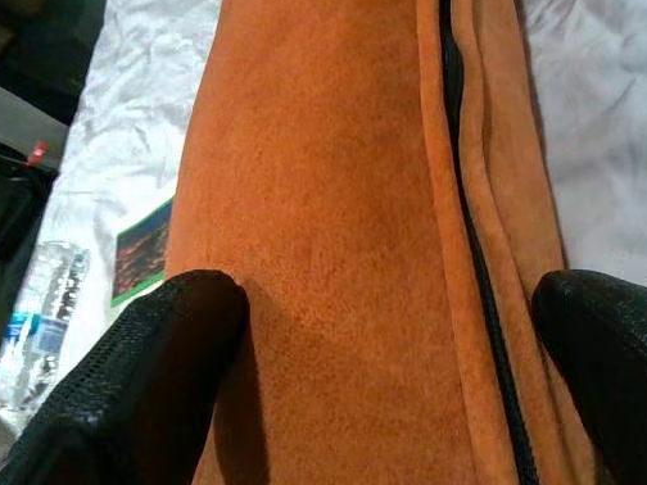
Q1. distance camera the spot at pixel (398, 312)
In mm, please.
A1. 88 millimetres

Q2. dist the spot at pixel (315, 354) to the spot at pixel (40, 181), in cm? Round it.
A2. 95 centimetres

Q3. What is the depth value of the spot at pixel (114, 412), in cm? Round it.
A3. 6 centimetres

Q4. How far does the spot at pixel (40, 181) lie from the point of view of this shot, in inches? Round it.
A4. 36 inches

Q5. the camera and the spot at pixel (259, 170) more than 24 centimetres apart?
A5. no

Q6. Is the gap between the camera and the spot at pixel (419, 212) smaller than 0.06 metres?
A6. no

